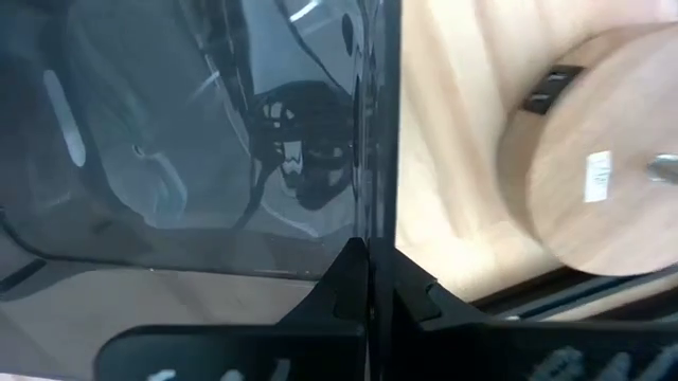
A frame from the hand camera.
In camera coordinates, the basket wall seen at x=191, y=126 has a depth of 22 centimetres.
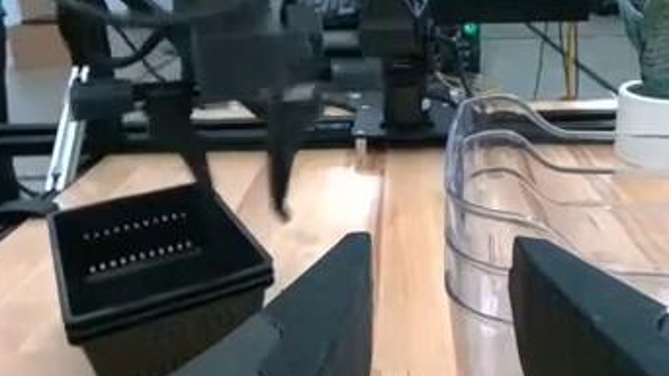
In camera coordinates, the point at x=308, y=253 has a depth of 52 centimetres.
